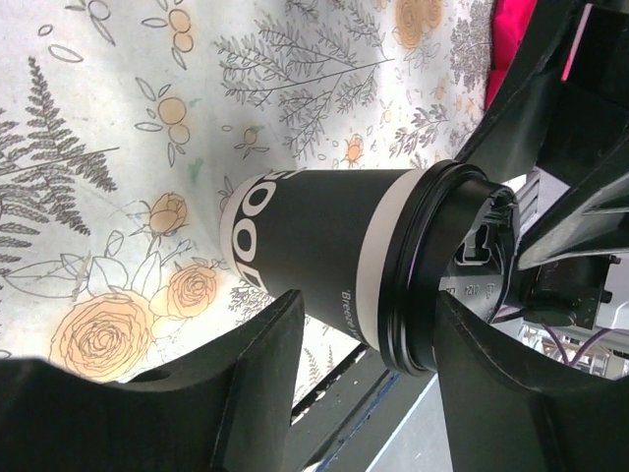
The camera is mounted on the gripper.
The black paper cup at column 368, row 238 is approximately 70 mm in width.
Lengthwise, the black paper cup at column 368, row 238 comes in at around 120 mm.
